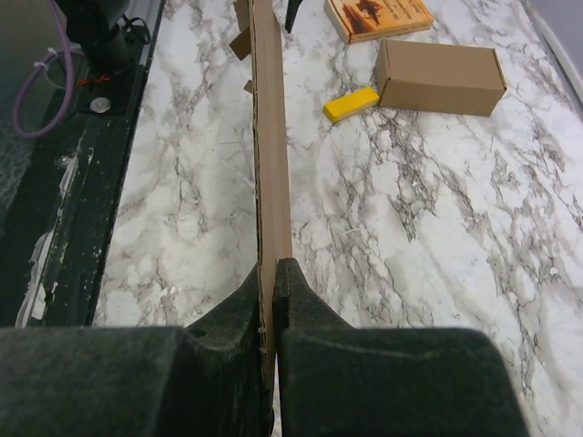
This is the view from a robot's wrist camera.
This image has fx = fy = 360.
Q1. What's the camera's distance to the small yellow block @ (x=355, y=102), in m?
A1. 0.545 meters.

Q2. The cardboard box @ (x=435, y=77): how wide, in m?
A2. 0.105 meters.

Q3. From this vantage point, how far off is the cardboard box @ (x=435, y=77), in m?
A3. 0.528 meters.

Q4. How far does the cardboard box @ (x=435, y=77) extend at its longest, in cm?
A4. 19.2 centimeters.

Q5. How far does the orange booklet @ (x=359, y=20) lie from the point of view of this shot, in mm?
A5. 630 millimeters.

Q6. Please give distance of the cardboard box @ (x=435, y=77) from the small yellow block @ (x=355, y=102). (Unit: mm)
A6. 122 millimeters.

